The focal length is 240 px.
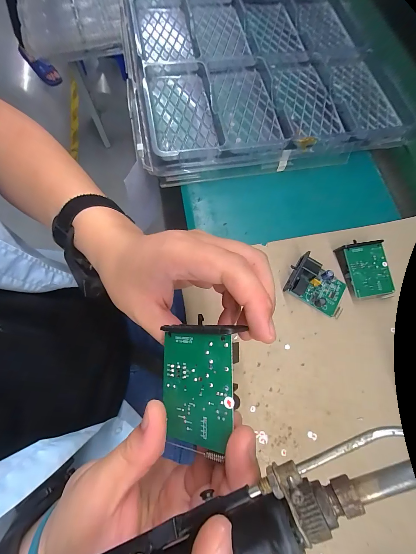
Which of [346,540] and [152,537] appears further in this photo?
[346,540]

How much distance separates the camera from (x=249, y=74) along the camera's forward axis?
391mm

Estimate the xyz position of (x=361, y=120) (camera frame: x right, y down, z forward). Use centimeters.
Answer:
(23.4, -23.9, 37.0)

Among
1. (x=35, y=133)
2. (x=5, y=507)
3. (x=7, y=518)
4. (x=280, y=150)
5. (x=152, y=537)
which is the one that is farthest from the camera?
(x=280, y=150)

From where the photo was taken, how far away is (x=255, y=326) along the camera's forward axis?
136mm

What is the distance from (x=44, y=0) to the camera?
2.958 feet

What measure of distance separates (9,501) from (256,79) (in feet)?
1.816

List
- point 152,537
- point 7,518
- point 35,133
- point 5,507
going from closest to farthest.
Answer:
point 152,537, point 5,507, point 7,518, point 35,133

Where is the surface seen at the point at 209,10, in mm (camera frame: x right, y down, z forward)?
(3, -495, 451)

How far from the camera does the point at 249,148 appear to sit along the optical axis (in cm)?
32.4

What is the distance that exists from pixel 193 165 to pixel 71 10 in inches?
44.56

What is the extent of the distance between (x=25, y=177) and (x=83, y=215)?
0.099 m

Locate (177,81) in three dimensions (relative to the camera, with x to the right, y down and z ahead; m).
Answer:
(-0.048, -0.304, 0.378)

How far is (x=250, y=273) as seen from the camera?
0.140 metres

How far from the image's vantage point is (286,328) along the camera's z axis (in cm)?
29.0

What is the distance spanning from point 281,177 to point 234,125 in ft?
0.337

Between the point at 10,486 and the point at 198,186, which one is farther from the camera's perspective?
the point at 198,186

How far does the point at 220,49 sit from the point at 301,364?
0.513 m

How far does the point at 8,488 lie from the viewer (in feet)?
0.558

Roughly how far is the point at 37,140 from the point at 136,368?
1.101 ft

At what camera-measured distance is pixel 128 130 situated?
51.11 inches

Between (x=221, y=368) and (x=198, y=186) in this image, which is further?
(x=198, y=186)

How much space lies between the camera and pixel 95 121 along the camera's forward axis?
1214 mm
